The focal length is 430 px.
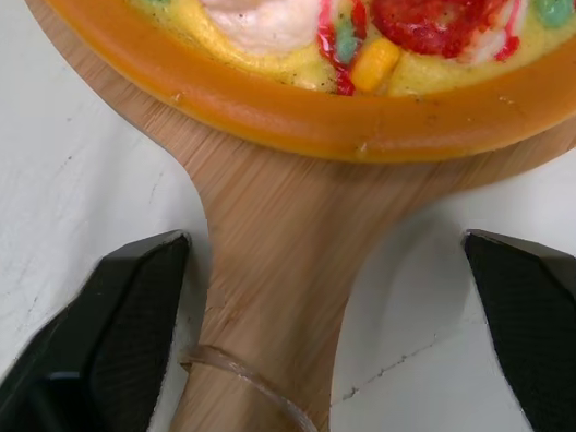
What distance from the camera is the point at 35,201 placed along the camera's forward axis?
4.38 inches

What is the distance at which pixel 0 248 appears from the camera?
0.109m

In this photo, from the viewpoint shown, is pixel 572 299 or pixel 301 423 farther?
pixel 301 423

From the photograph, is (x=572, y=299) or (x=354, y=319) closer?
(x=572, y=299)

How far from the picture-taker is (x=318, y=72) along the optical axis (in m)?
0.093

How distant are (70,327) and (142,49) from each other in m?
0.059

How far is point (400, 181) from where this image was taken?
0.103m

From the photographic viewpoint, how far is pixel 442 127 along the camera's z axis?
8.7 cm

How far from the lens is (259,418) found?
92 millimetres

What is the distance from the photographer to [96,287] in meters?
0.070

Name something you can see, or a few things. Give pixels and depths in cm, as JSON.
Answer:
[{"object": "round wooden peel", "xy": [274, 268], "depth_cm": 9.9}]

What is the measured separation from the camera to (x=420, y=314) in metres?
0.106

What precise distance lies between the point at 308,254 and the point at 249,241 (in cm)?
1.4

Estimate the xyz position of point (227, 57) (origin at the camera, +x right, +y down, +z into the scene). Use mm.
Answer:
(-13, -35, 94)

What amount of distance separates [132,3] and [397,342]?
0.102 m

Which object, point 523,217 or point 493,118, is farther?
point 523,217

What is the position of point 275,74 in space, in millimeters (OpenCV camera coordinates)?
(-3, -31, 94)

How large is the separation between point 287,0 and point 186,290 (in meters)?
0.071
